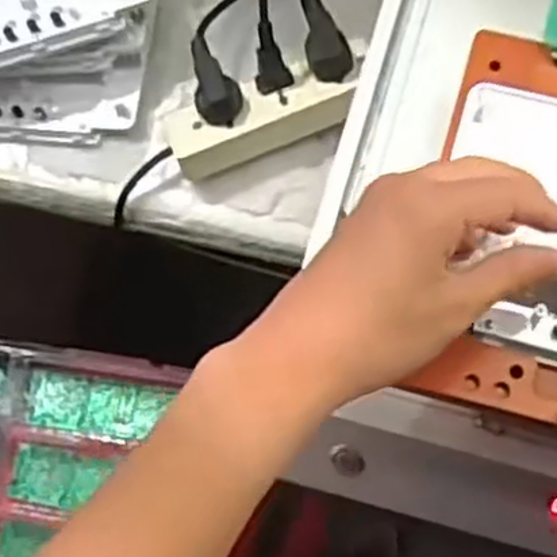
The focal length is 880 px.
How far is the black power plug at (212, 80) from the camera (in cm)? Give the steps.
Edges: (202, 35), (208, 124)
Real size ≈ 6.7 cm
Size in the image = √((208 - 202)² + (124 - 35)²) = 89 px
Distance = focal length × real size / size in the image = 880 × 6.7 / 89 = 66.2 cm
